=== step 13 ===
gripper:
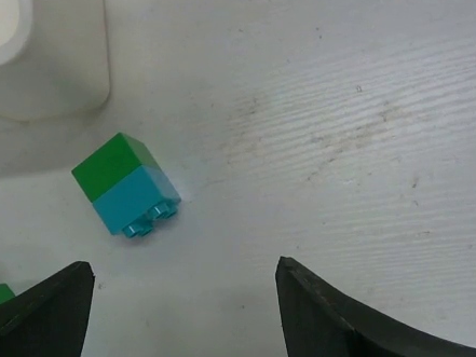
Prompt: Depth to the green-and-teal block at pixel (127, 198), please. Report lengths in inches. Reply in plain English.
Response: 7.7 inches or so.

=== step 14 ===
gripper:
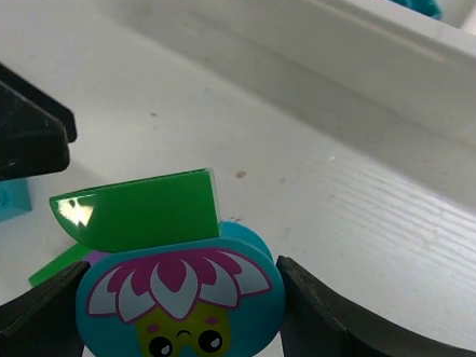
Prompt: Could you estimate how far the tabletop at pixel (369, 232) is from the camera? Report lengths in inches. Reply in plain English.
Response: Maybe 9.2 inches.

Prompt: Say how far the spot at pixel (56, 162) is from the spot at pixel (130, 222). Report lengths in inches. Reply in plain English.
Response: About 1.0 inches, straight-line.

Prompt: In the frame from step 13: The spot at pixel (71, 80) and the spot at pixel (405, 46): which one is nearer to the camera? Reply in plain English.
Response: The spot at pixel (71, 80) is closest.

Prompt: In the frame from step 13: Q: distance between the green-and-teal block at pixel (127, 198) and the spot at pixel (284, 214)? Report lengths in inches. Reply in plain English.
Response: ~3.1 inches

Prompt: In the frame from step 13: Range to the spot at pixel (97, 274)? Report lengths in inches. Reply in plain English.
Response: Maybe 8.9 inches.

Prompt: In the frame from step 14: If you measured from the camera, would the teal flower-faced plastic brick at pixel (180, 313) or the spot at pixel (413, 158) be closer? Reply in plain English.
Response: It looks like the teal flower-faced plastic brick at pixel (180, 313) is nearer.

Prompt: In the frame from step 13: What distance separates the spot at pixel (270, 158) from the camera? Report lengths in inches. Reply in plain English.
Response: It's roughly 8.7 inches from the lens.

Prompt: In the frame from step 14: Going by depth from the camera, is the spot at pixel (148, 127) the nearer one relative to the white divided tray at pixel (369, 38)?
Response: no

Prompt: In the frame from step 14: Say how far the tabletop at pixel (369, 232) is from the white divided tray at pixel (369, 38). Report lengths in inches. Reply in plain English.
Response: I get 4.0 inches.

